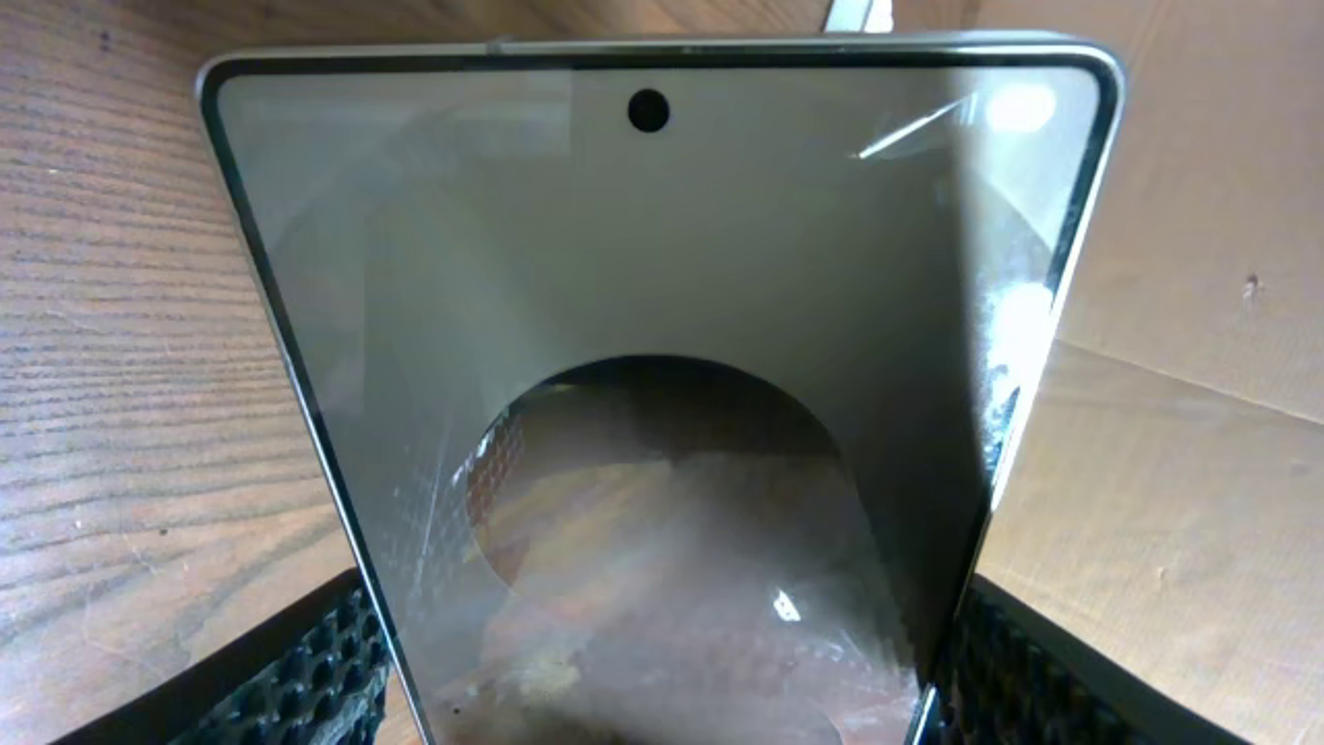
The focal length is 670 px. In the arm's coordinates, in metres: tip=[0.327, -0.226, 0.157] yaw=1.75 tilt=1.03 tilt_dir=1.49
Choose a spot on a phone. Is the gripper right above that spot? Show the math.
Phone: pixel (665, 270)
Going straight down, the gripper lands at: (660, 611)
Error right in the picture ≈ 0.008 m
Error up in the picture ≈ 0.049 m
Picture right, in the arm's axes = (cos(yaw), sin(yaw)) = (cos(1.75), sin(1.75)) = (-0.178, 0.984)
Picture up, in the arm's axes = (-sin(yaw), cos(yaw)) = (-0.984, -0.178)
Move = error right × picture right + error up × picture up = 0.008 × (-0.178, 0.984) + 0.049 × (-0.984, -0.178) = (-0.050, -0.001) m
New position = tip + move = (0.327, -0.226) + (-0.050, -0.001) = (0.277, -0.227) m
Length of the move = √((-0.050)² + (-0.001)²) = 0.050 m
Lined up (within 0.02 m)? 0.050 ≥ 0.02, so no
